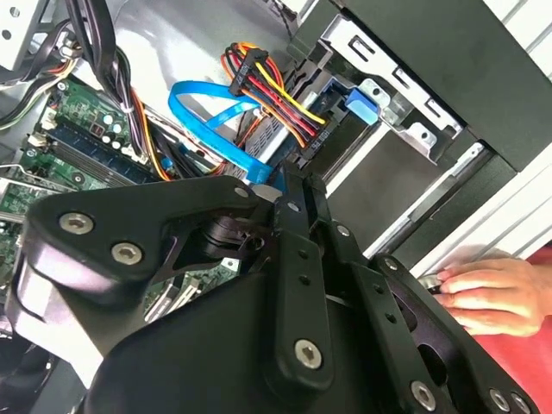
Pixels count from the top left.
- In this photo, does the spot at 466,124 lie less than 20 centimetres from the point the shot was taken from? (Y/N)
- Y
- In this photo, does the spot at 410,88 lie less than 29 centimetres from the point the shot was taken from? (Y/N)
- Y
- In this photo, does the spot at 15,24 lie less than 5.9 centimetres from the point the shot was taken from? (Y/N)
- N
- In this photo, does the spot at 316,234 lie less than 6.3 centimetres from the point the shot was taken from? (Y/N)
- N
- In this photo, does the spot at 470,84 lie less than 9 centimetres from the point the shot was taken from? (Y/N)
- N
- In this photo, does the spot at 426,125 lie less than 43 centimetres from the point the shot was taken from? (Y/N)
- Y
